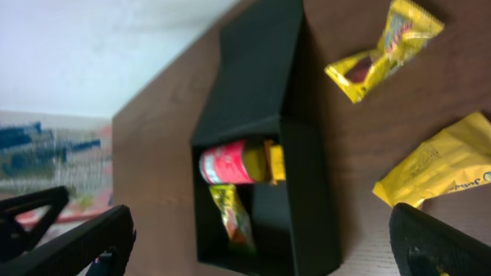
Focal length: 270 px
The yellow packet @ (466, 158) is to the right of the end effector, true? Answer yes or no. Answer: Yes
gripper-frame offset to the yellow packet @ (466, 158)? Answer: Right: 0.164 m, down: 0.037 m and forward: 0.108 m
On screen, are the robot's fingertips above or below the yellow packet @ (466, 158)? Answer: Below
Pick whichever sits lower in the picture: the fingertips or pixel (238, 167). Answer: The fingertips
